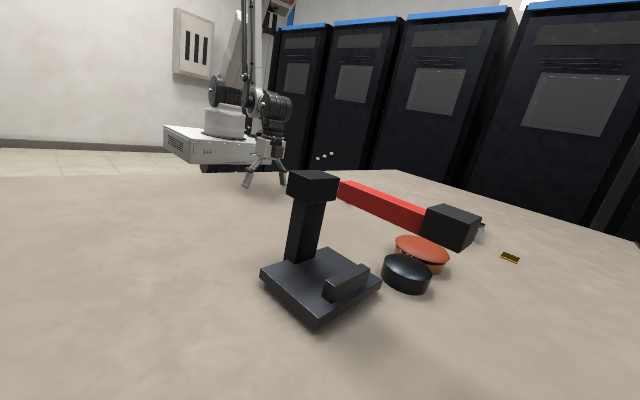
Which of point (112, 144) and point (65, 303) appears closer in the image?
point (65, 303)

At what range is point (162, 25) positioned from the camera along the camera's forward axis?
389.2 centimetres

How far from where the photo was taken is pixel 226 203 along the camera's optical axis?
71.6 centimetres

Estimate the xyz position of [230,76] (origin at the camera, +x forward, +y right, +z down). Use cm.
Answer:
(104.3, -34.6, -47.8)

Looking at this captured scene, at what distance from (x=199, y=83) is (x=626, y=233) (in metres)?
5.23

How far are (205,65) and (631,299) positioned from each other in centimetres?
501.9

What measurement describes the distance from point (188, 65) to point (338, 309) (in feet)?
15.65

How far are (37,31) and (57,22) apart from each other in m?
0.23

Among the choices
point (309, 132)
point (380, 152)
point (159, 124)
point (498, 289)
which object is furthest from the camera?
point (159, 124)

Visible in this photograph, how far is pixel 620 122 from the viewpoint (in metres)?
1.46

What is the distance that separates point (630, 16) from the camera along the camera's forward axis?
1400 millimetres

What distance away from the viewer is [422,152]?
219.6 cm

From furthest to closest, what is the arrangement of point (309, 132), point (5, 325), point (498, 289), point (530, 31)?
1. point (309, 132)
2. point (530, 31)
3. point (498, 289)
4. point (5, 325)

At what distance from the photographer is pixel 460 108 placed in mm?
1978

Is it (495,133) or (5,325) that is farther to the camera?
(495,133)

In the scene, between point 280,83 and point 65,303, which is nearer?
point 65,303

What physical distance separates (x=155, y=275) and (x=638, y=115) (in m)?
2.25

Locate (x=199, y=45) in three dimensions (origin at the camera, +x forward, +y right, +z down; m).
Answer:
(4.106, -1.836, -2.354)

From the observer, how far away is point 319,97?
118.46 inches

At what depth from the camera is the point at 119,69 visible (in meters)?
3.72

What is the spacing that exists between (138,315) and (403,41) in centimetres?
257.3

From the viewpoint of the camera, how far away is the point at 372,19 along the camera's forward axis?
2.38 metres

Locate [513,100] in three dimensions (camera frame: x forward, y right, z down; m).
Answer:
(1.762, 1.265, -0.650)
